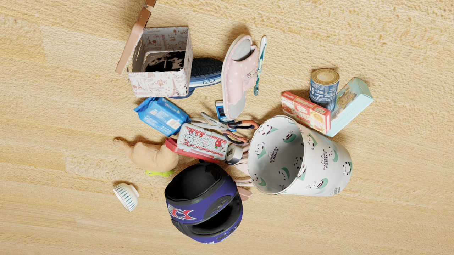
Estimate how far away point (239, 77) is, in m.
0.834
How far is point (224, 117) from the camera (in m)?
0.991
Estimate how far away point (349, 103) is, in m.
0.912
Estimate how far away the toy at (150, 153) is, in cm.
110.6
